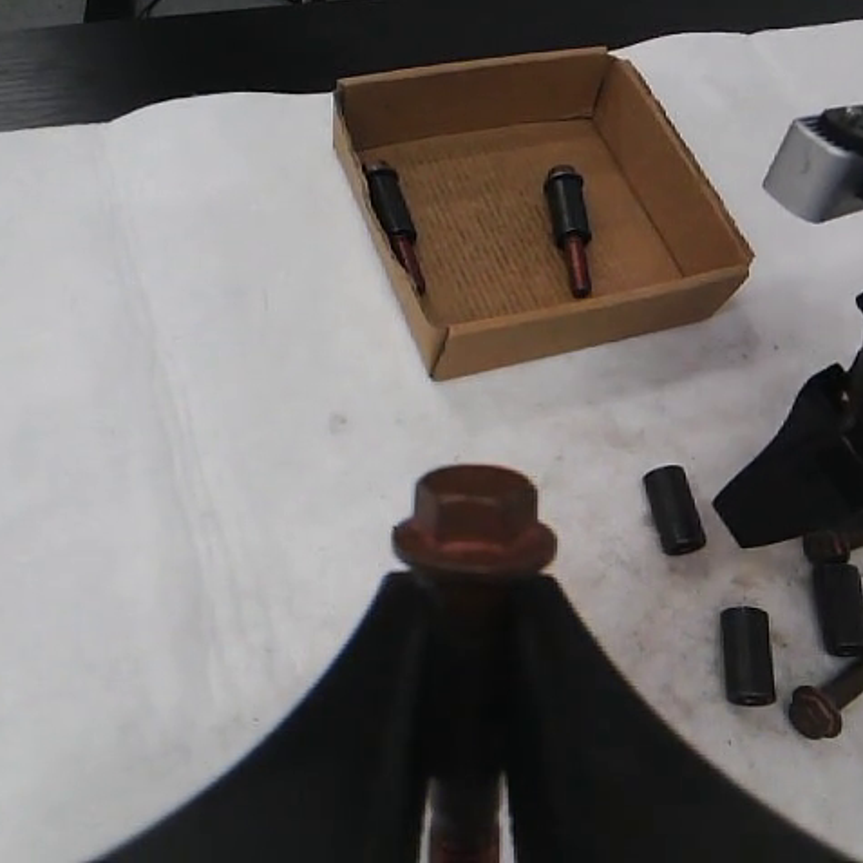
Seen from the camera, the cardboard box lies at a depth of 45 centimetres.
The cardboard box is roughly 17 centimetres across.
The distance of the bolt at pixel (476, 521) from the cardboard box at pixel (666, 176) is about 38 centimetres.
